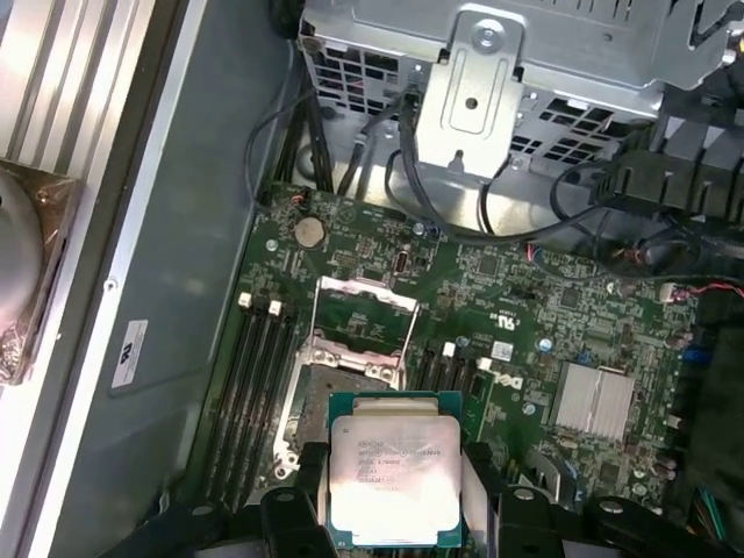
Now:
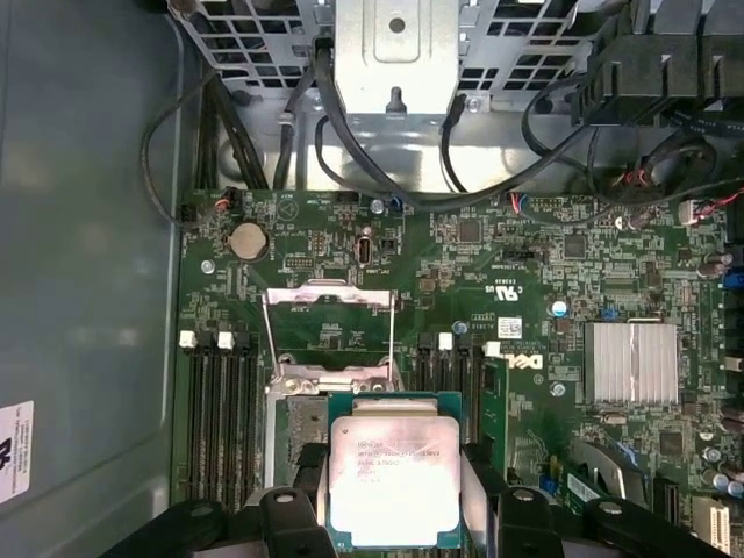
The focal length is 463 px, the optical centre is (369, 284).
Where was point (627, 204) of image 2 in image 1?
[619, 274]
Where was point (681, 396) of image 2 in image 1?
[626, 438]
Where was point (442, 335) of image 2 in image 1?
[447, 344]
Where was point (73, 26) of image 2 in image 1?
[233, 52]
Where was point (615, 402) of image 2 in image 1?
[571, 430]
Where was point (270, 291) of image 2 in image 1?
[324, 278]
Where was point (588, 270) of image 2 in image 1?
[576, 319]
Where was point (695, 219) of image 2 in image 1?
[672, 299]
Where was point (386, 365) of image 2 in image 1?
[397, 357]
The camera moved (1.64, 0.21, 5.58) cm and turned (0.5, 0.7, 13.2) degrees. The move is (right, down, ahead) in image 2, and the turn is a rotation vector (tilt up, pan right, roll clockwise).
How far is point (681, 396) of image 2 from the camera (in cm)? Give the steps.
Match in image 1: (626, 438)
Lens distortion: small
Without the rotation = (626, 438) rotated by (-0.5, -0.7, -13.2) degrees = (648, 379)
Parallax in x = 648 - 681 = -33 px
Pixels from centre = 648 - 369 = 279 px
Depth = (focal length × move right - pixels from centre × move ahead) / parallax = (463 × 1.64 - 279 × 5.58) / (-33) = (759.32 - 1556.82) / (-33) = -797.5 / (-33) = 24.2 cm
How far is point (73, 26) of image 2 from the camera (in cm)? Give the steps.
Match in image 1: (233, 52)
Lens distortion: small
Without the rotation = (233, 52) rotated by (-0.5, -0.7, -13.2) degrees = (178, 94)
Parallax in x = 178 - 73 = 105 px
Pixels from centre = 178 - 369 = -191 px
Depth = (focal length × move right - pixels from centre × move ahead) / parallax = (463 × 1.64 - (-191) × 5.58) / 105 = (759.32 - (-1065.78)) / 105 = 1825.1 / 105 = 17.4 cm
